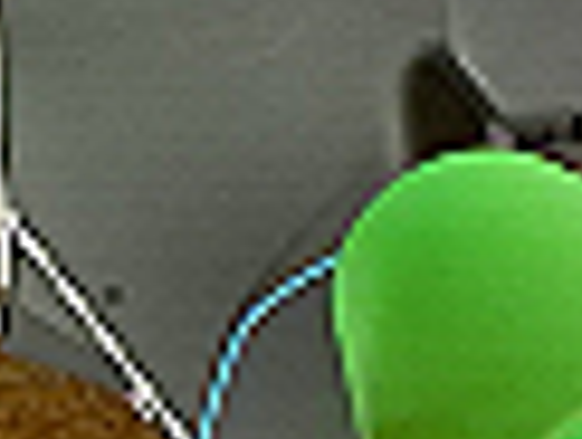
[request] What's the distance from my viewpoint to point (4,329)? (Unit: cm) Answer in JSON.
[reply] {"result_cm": 41.1}
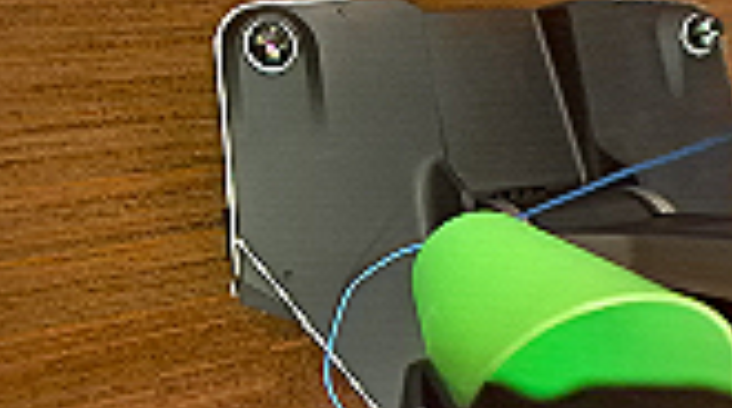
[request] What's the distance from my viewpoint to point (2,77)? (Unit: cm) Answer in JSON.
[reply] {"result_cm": 61.7}
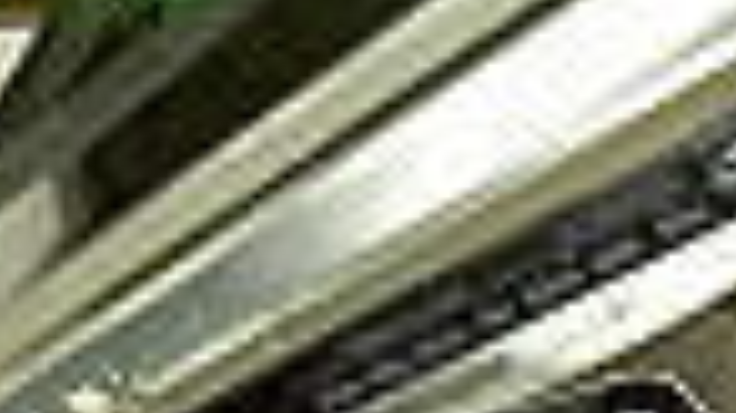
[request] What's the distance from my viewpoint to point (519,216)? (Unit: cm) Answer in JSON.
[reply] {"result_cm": 22.3}
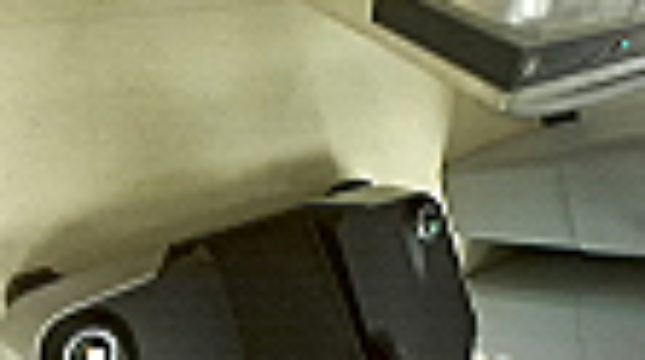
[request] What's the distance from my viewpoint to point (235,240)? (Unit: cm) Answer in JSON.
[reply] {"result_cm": 73.4}
